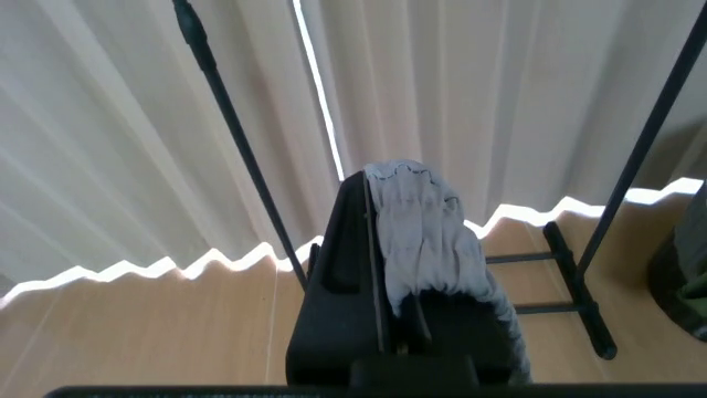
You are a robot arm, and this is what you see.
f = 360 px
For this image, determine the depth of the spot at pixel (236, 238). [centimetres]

around 115.2cm

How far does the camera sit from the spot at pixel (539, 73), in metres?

around 0.794m

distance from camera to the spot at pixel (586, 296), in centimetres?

around 91.9cm

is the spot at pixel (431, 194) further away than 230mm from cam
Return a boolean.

false

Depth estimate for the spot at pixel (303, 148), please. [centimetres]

around 91.3cm

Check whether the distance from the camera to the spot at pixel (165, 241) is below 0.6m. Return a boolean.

false

